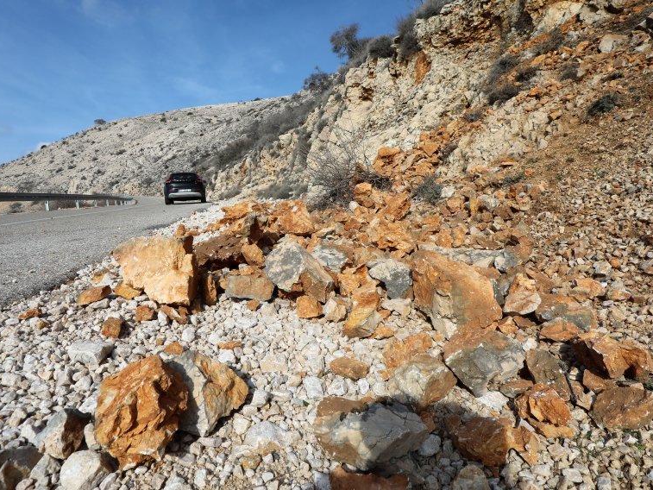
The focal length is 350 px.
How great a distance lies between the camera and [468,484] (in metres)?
2.02

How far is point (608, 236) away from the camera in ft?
13.3

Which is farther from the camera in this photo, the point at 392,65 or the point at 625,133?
the point at 392,65

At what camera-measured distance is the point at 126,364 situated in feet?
8.38

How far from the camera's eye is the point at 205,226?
7.18m

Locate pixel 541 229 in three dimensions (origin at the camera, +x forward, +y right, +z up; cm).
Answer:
(471, 283, 20)

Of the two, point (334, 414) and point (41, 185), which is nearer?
point (334, 414)

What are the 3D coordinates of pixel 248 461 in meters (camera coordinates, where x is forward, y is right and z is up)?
(2.01, -0.44, -1.24)

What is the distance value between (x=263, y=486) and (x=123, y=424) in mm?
827

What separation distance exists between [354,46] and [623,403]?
31.6 m

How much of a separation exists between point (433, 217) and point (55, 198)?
16.1m

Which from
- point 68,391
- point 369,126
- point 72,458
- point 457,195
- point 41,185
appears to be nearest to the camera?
point 72,458

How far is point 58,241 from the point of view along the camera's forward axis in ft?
19.0

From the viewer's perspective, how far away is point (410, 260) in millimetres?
4334

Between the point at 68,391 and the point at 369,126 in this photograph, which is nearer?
the point at 68,391

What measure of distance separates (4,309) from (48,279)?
2.43 feet

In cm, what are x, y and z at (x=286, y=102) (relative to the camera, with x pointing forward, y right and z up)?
(4311, -486, 1743)

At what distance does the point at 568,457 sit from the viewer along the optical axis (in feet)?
7.03

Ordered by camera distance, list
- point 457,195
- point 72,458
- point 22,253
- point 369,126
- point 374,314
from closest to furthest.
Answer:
point 72,458 → point 374,314 → point 22,253 → point 457,195 → point 369,126

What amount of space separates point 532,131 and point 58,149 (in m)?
69.6

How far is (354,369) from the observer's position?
2.84 m

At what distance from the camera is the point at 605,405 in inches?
92.2

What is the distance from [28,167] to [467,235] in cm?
6726
